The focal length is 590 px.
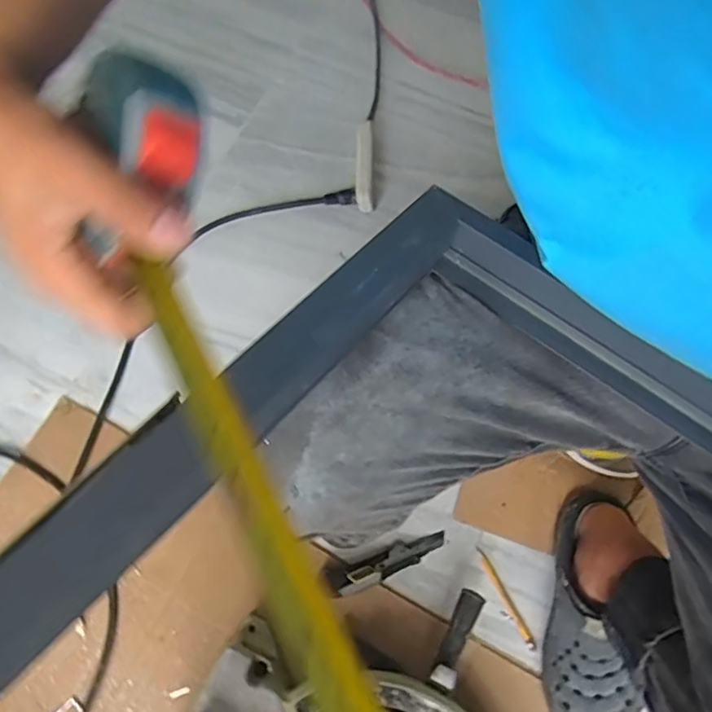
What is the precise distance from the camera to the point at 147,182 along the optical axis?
24.6 centimetres

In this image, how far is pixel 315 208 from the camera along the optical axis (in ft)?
2.931

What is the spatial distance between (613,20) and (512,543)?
0.635 meters

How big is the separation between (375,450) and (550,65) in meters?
0.245

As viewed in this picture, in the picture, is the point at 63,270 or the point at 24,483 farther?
the point at 24,483

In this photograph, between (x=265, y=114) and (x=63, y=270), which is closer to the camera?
(x=63, y=270)

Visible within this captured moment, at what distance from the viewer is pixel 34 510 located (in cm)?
79.0

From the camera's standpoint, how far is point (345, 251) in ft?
2.927

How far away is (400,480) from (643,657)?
0.308m

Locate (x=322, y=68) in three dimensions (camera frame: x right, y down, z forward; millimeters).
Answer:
(-58, -498, 1013)

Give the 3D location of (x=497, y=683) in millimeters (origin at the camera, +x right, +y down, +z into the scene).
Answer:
(169, 392, 700)

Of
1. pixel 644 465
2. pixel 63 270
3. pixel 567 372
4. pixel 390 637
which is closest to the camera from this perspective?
pixel 63 270

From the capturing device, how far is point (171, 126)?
0.248 metres

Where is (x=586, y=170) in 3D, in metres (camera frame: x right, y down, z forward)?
(0.128, -0.103, 0.325)

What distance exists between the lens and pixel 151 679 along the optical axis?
27.91 inches

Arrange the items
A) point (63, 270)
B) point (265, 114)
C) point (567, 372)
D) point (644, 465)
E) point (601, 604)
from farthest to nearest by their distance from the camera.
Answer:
point (265, 114) > point (601, 604) > point (644, 465) > point (567, 372) > point (63, 270)

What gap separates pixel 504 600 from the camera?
2.410ft

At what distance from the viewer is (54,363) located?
0.849 m

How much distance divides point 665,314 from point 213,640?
65.0cm

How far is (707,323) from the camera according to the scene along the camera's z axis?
31.8 centimetres

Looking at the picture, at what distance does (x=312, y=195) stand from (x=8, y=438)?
22.01 inches

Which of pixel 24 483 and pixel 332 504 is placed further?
pixel 24 483

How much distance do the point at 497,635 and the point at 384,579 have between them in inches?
6.01
